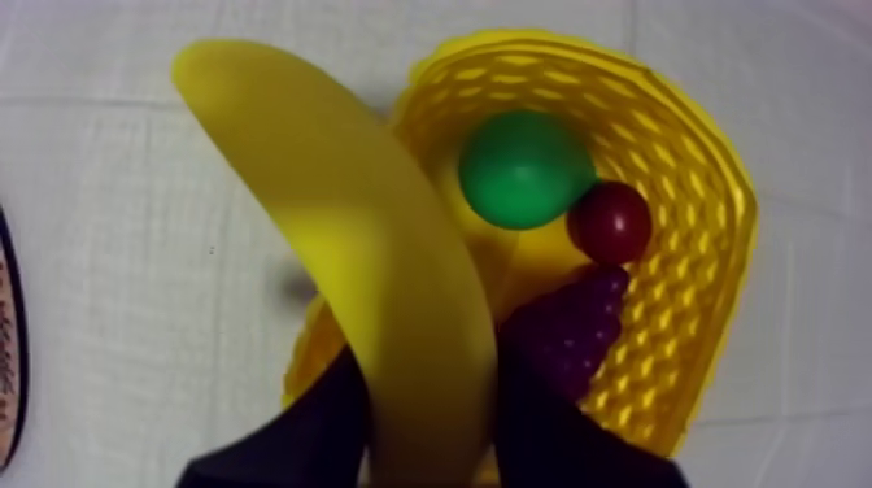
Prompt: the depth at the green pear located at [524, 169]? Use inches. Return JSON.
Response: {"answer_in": 9.4}

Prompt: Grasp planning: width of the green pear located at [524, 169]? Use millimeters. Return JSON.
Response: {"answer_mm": 66}

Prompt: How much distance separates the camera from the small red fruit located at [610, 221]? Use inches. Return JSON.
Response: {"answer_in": 10.2}

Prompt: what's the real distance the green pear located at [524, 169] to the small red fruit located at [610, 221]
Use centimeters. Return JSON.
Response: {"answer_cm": 5.9}

